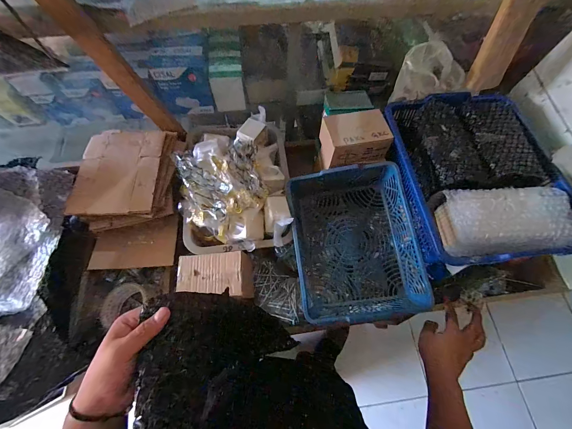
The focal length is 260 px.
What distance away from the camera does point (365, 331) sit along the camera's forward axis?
102.2cm

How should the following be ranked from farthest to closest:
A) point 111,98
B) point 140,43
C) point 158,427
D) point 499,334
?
point 499,334
point 111,98
point 140,43
point 158,427

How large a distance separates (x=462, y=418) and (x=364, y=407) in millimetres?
700

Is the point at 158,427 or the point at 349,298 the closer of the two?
the point at 158,427

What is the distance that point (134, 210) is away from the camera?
0.487 meters

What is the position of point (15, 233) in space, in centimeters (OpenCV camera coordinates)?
(-49.7, 3.5, 47.1)

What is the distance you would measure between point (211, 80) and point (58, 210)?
15.44 inches

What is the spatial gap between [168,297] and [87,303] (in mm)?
405

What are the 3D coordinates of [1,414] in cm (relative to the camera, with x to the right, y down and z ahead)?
(-41.5, 29.3, 37.4)

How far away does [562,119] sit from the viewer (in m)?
0.493

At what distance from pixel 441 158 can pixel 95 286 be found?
737 millimetres

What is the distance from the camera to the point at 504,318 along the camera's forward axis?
1.190 meters

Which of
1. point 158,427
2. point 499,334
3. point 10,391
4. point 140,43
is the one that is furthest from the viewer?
point 499,334

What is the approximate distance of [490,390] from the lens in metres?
1.213

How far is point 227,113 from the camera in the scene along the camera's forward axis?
64.5 centimetres

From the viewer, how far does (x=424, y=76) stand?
0.482 m

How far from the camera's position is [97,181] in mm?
506

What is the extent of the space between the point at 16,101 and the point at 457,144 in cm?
87.7

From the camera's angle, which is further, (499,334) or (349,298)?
(499,334)

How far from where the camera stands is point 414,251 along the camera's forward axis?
1.592ft

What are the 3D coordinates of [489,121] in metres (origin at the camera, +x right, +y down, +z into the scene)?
(0.382, -0.175, 0.482)

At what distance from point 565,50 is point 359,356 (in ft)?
3.436
